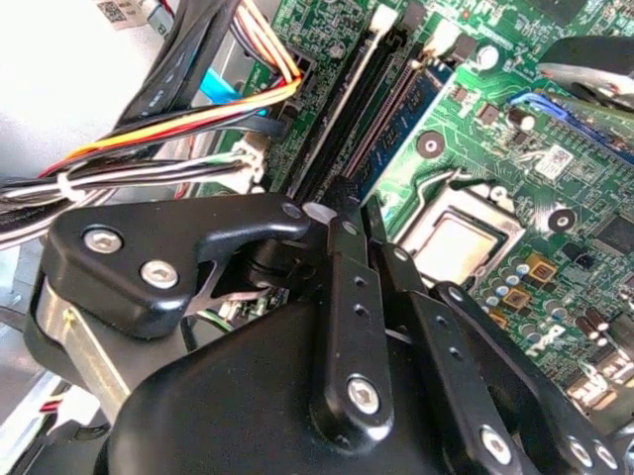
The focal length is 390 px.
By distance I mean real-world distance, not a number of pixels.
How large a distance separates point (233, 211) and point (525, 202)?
0.140m

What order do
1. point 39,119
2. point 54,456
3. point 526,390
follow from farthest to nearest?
point 54,456 → point 39,119 → point 526,390

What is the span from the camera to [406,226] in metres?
0.184

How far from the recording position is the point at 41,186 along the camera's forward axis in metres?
0.120

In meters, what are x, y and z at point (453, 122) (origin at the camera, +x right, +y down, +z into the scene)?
(0.057, -0.047, 0.163)

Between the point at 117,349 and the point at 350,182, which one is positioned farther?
the point at 350,182

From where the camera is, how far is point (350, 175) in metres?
0.170

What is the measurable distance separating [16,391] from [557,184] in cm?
22.5

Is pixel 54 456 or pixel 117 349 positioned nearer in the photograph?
pixel 117 349

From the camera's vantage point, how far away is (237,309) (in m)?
0.195

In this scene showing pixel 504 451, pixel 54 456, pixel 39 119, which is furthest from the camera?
pixel 54 456

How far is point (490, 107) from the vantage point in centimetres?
15.9

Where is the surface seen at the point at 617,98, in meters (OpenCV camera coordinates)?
(0.082, -0.037, 0.105)

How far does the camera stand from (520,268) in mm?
188

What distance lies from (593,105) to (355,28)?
0.085 metres

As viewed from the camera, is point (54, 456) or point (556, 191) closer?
point (556, 191)

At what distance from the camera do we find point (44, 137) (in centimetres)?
18.8

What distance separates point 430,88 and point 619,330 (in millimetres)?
173

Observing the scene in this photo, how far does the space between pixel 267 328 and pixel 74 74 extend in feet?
0.542

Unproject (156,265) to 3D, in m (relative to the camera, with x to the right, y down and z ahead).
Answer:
(-0.031, 0.006, 0.076)

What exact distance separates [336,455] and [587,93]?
0.127 metres

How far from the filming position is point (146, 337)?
0.239 feet

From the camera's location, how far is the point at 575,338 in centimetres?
21.7
